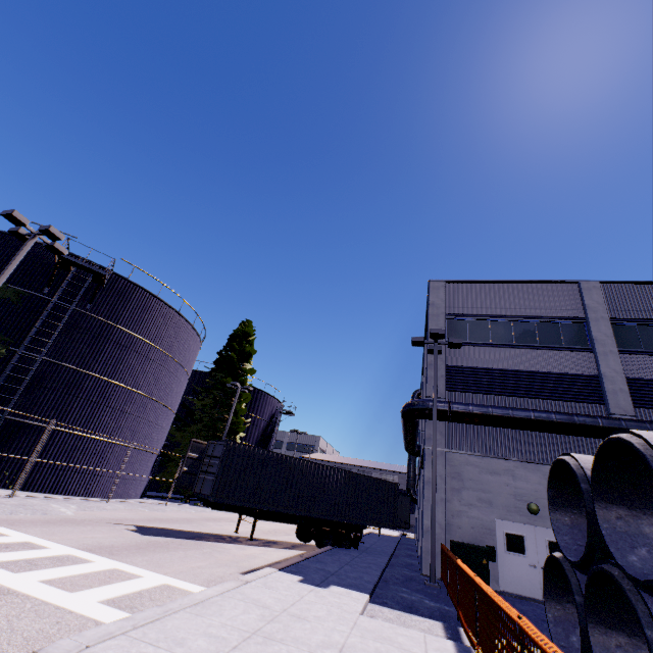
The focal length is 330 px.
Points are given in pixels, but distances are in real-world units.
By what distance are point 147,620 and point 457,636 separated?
6308mm

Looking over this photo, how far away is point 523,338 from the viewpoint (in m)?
17.7

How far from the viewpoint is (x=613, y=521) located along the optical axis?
17.1ft

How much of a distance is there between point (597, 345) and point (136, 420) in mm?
26508

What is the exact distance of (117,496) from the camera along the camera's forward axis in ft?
64.7

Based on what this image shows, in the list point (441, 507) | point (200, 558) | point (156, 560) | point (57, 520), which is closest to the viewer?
point (156, 560)

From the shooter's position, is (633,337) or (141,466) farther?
(141,466)

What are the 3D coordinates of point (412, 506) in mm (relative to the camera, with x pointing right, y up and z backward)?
(14532, -30353, -55031)

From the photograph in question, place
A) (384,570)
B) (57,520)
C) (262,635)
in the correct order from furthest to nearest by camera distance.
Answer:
(384,570), (57,520), (262,635)

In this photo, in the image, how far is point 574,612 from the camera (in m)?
7.02

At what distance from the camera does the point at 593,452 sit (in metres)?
14.4

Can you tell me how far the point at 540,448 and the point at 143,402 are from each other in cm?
2256

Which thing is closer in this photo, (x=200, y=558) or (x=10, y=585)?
(x=10, y=585)

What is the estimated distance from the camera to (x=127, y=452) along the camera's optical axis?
66.1 ft

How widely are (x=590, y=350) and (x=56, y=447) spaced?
1090 inches

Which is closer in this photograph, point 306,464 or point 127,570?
point 127,570

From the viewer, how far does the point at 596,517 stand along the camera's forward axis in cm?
532

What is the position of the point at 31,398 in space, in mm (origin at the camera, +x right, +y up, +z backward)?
(-14857, -3618, -16422)

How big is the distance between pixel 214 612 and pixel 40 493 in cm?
1664

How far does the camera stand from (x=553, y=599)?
719cm

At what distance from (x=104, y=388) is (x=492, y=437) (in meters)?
21.1

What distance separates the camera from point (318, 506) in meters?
16.1

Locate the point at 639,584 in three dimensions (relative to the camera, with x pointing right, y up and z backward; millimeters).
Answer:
(4089, -3369, -4270)
